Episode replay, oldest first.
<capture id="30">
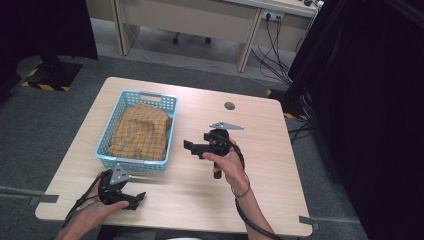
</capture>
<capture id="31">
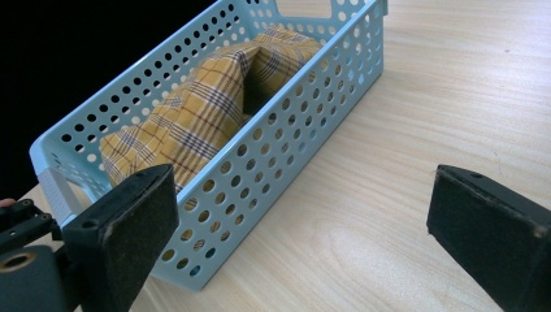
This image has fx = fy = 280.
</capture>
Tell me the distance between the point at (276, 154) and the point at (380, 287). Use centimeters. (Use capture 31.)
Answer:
10.9 cm.
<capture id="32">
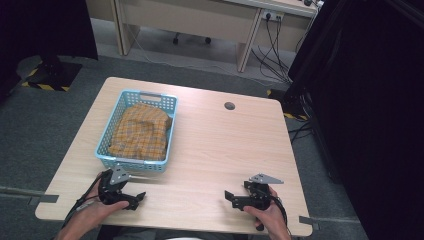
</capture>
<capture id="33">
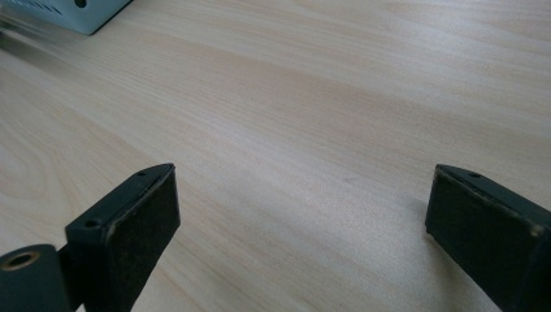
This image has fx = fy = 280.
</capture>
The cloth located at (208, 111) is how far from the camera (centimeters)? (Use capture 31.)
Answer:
17.5 cm.
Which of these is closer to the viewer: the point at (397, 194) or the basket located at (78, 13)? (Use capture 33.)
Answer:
The point at (397, 194).
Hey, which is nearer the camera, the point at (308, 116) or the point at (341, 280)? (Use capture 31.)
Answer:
The point at (341, 280).
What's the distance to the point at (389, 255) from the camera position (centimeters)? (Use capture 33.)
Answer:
10.0 cm.
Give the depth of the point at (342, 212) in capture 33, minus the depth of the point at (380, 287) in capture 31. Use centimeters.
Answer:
-5.7 cm.
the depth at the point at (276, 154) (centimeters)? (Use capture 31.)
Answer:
20.6 cm.
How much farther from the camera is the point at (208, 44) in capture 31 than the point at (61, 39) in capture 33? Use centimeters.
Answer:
11.0 cm.
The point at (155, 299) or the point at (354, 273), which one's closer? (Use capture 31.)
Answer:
The point at (354, 273).
